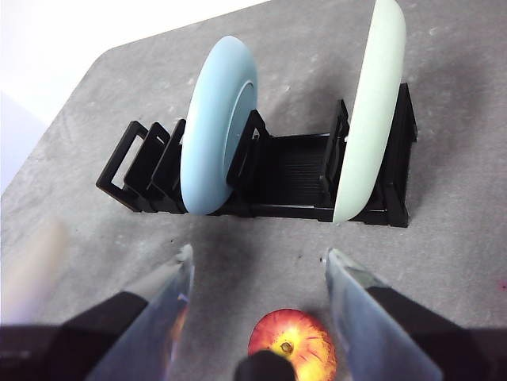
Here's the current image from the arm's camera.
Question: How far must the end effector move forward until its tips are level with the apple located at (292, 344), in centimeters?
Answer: Roughly 10.6 centimeters ahead of the tips.

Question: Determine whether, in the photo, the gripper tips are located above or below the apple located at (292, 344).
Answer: In the photo, the gripper tips are above the apple located at (292, 344).

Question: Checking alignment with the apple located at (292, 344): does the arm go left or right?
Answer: The apple located at (292, 344)? right.

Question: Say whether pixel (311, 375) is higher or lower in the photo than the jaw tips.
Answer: Pixel (311, 375) is lower in the photo.

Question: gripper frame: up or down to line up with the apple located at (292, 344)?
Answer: Go down.

